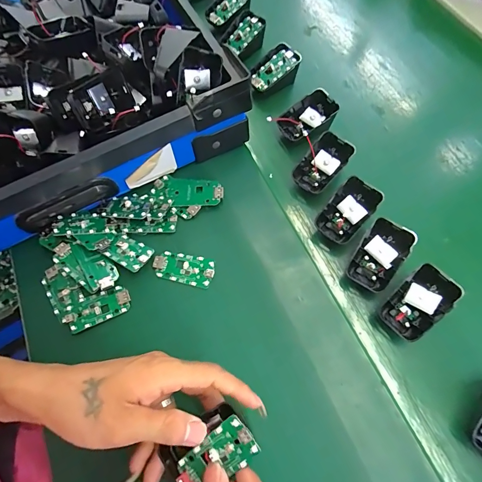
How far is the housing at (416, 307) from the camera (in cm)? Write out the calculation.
Opposite edges: (446, 275), (394, 332)
Real size ~ 7.3 cm
Size in pixels = sqrt((446 - 394)**2 + (332 - 275)**2) = 77 px
Focal length ~ 340 px
Depth = focal length * real size / size in pixels = 340 * 7.3 / 77 = 32.2 cm
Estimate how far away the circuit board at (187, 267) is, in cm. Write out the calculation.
Opposite edges: (153, 260), (214, 275)
Real size ~ 6.6 cm
Size in pixels = sqrt((214 - 153)**2 + (275 - 260)**2) = 63 px
Depth = focal length * real size / size in pixels = 340 * 6.6 / 63 = 35.6 cm
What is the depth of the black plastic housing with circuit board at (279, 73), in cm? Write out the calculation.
Opposite edges: (297, 51), (254, 95)
Real size ~ 8.1 cm
Size in pixels = sqrt((297 - 254)**2 + (95 - 51)**2) = 62 px
Depth = focal length * real size / size in pixels = 340 * 8.1 / 62 = 44.4 cm
